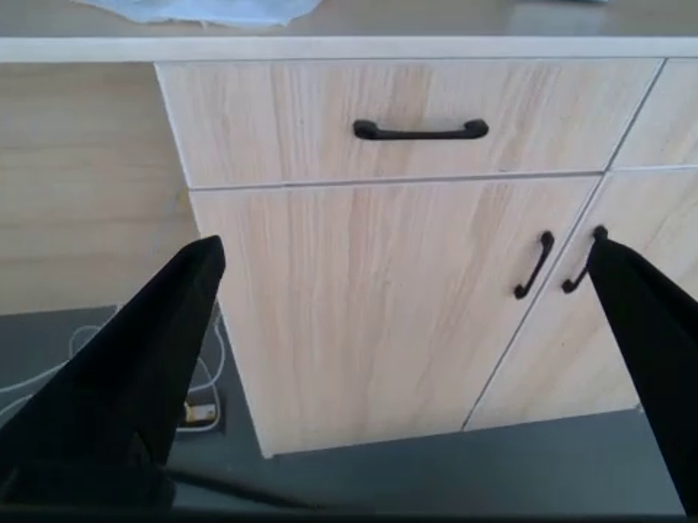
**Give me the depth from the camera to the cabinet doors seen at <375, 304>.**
672 millimeters or so.

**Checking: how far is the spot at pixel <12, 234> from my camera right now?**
Roughly 1131 millimeters from the viewpoint.

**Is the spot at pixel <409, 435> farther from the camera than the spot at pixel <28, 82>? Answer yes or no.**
Yes

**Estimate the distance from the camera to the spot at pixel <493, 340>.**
Maybe 798 millimeters.

